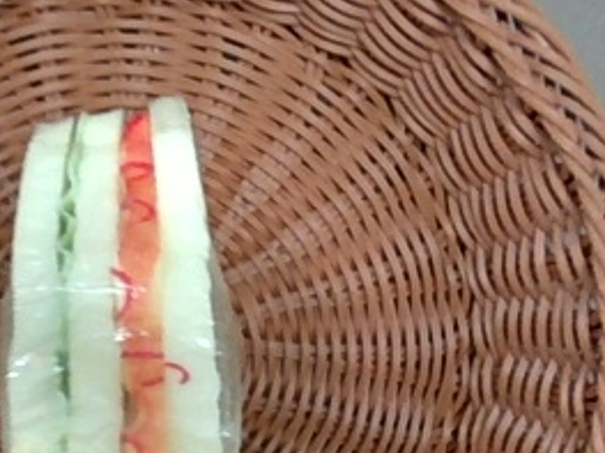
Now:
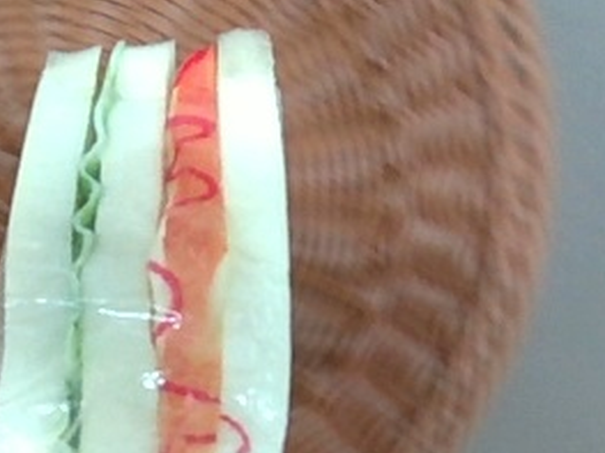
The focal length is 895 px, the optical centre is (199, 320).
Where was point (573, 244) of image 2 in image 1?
out of view
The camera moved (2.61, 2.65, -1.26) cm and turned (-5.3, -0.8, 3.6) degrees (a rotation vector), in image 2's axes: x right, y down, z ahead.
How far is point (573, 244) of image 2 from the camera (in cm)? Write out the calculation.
In image 1: out of view, so can't triangulate
Depth ≈ 31.9 cm
